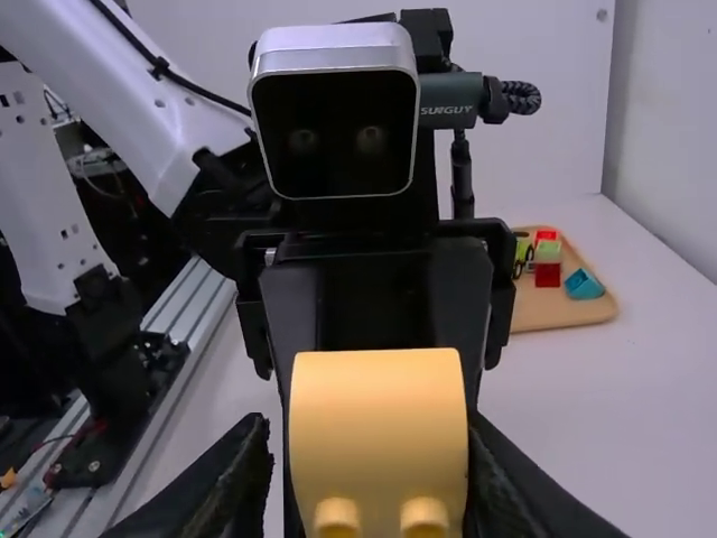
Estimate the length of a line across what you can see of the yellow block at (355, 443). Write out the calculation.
Physical span: about 3.2 cm
Edge pixels: (289, 443), (467, 443)
Span in pixels = 467 - 289 = 178 px
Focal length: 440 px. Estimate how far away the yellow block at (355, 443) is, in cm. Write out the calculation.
Distance from the camera = focal length * physical span / span in pixels = 440 * 3.2 / 178 = 7.9 cm
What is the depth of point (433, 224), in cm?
15.7
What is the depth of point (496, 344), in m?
0.175
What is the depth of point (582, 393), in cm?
44.4
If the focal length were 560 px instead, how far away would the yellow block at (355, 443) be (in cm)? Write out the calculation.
Distance from the camera = focal length * physical span / span in pixels = 560 * 3.2 / 178 = 10.1 cm
